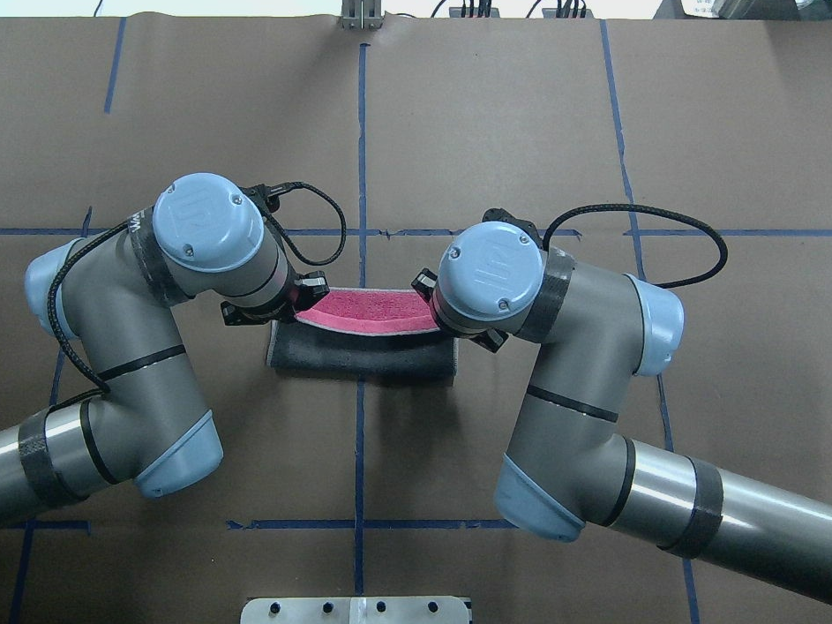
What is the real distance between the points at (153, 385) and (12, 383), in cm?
44.8
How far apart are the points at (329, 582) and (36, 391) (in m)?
0.454
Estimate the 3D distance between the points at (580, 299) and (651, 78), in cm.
68.6
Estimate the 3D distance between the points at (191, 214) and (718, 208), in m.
0.792
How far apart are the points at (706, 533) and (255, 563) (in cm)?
49.8
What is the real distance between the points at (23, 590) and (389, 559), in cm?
43.3
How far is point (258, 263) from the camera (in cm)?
52.6
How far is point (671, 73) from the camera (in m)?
1.000
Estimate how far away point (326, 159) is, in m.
0.940
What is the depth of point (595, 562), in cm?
74.0
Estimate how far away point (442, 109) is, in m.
0.977
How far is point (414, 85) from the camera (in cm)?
99.1
